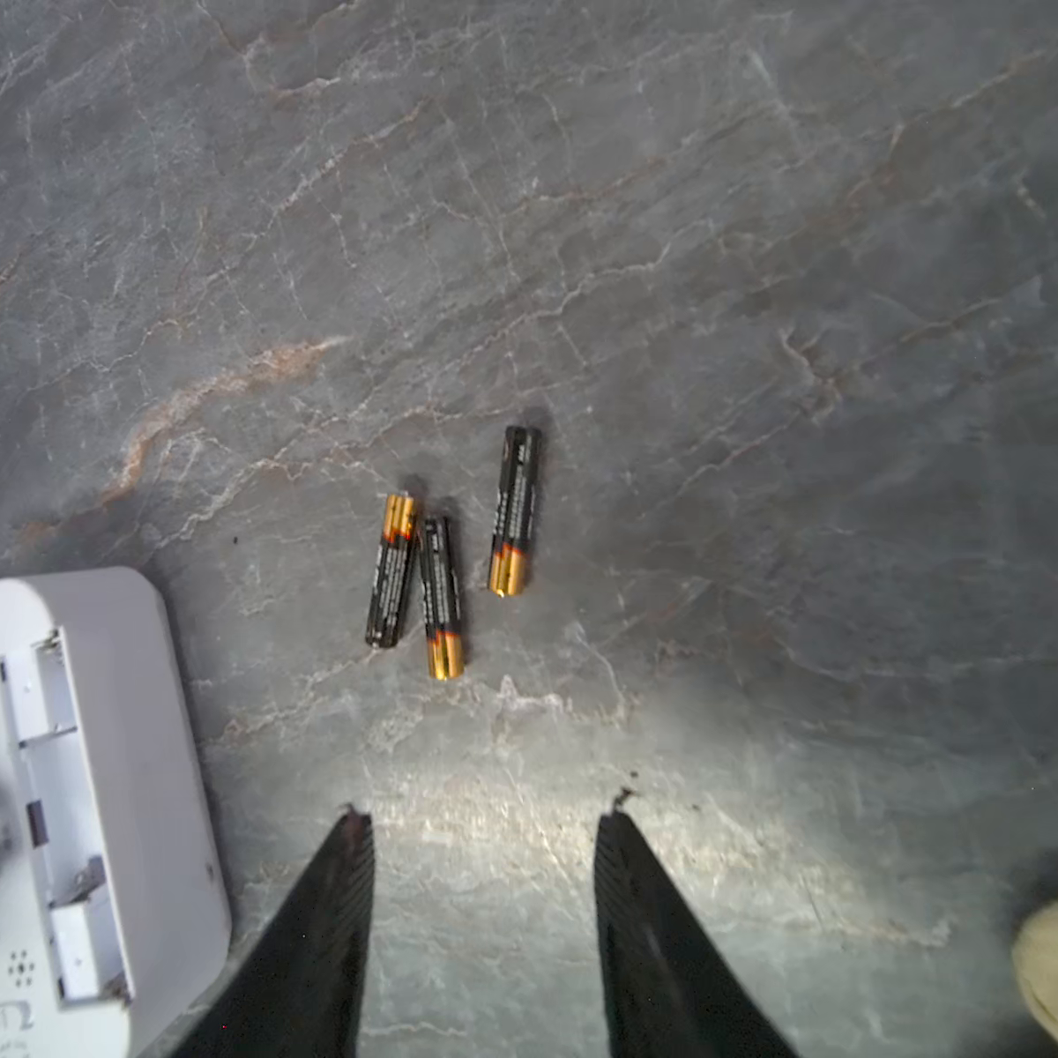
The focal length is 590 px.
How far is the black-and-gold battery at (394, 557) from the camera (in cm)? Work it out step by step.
Actual size ~ 4.2 cm
Endpoints: (380, 646), (404, 496)
Apparent size = sqrt((404 - 380)**2 + (646 - 496)**2) = 152 px
Distance from the camera = focal length * actual size / apparent size = 590 * 4.2 / 152 = 16.3 cm
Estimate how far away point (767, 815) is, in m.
0.15
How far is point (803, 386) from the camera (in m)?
0.14
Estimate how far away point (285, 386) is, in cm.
19.8
